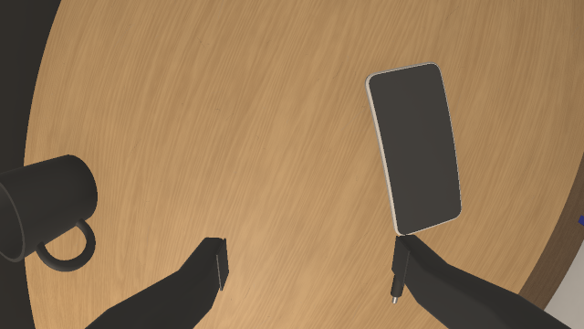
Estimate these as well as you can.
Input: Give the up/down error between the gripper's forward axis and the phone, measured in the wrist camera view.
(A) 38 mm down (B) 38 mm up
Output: (B)
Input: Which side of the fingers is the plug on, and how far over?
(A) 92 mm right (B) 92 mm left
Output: (A)
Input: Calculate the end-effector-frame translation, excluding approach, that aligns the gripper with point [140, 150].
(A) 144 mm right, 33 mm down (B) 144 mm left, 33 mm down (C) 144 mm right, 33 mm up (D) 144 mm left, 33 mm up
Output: (D)
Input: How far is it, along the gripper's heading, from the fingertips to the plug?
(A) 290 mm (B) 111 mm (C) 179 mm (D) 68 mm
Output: (B)
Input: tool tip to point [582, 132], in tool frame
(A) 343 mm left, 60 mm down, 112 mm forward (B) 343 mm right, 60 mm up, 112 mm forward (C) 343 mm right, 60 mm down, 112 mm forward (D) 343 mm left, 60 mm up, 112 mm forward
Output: (B)
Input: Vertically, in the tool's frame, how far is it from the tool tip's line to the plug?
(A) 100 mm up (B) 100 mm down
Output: (B)
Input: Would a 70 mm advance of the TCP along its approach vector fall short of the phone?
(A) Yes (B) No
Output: (A)
